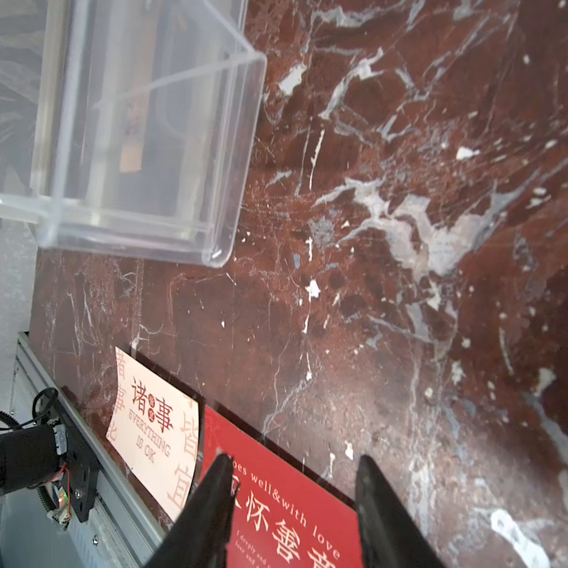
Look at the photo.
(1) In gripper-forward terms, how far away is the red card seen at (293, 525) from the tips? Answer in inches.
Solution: 1.8 in
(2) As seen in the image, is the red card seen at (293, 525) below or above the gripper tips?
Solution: below
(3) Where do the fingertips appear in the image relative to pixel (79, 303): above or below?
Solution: below
